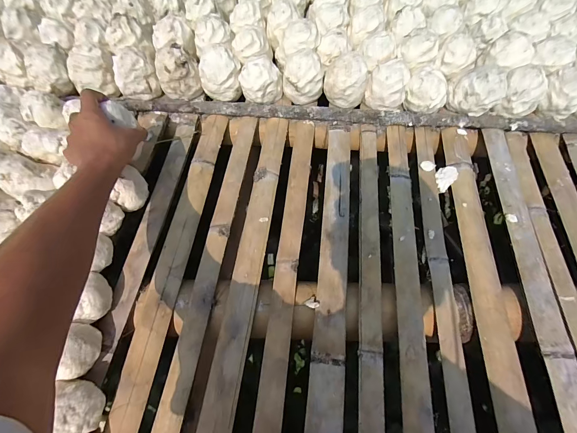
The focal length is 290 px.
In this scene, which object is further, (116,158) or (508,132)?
(508,132)

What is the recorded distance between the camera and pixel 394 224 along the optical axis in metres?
0.480

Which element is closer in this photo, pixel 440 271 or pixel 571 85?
pixel 440 271

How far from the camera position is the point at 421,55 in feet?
1.870

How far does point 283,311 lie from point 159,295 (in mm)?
189

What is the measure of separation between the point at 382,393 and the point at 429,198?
1.052 feet

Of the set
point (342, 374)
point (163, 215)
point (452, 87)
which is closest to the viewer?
point (342, 374)

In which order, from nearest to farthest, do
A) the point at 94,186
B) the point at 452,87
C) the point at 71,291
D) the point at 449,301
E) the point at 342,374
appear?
the point at 71,291 → the point at 94,186 → the point at 342,374 → the point at 449,301 → the point at 452,87

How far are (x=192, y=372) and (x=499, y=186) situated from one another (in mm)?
581

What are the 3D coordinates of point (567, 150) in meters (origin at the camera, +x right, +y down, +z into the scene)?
(0.547, -0.130, 0.561)

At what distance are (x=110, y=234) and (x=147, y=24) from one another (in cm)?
50.2

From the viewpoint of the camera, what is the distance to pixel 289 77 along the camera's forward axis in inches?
22.00

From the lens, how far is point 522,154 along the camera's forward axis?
56.4cm

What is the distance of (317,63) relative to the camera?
545mm

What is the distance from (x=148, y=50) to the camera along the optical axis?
1.998ft

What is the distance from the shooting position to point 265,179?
521 mm

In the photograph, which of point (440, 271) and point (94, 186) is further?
point (440, 271)

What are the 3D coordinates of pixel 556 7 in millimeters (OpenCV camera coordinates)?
(596, -465, 637)

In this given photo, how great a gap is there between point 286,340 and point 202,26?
60.9 cm

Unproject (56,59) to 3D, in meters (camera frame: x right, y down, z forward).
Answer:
(-0.453, -0.306, 0.559)

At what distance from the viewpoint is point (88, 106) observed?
41.1cm

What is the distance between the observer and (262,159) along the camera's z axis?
548 mm

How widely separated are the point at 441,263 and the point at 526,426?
213mm
